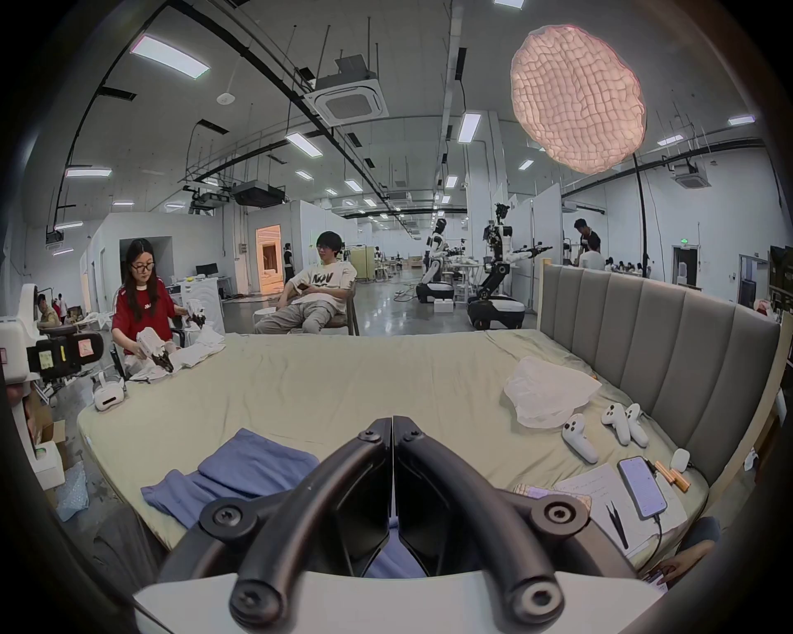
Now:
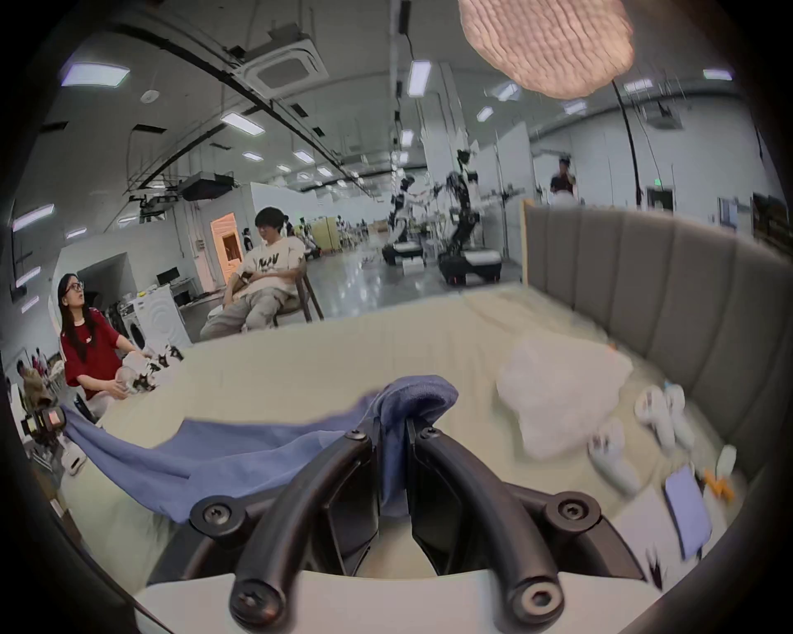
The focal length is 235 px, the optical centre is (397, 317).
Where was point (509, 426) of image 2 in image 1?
[510, 413]
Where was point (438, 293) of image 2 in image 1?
[464, 331]
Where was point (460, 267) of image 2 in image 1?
[486, 312]
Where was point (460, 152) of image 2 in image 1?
[499, 206]
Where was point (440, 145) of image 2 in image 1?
[481, 192]
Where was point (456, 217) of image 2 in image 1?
[489, 266]
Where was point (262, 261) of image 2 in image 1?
[316, 277]
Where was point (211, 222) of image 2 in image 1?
[257, 229]
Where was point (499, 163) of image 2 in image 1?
[534, 217]
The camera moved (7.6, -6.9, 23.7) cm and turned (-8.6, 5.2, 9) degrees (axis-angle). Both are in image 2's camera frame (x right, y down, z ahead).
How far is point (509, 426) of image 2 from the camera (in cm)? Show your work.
Same point in image 1: (510, 413)
Lens distortion: too large to triangulate
Estimated depth ≈ 34.9 cm
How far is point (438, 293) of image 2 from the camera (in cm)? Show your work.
Same point in image 1: (464, 331)
Lens distortion: small
Without the rotation = (464, 331) rotated by (8.6, -5.2, -9) degrees = (440, 287)
Shift in y = 287 − 293 = -6 px, too small to triangulate
Estimated depth ≈ 247.9 cm
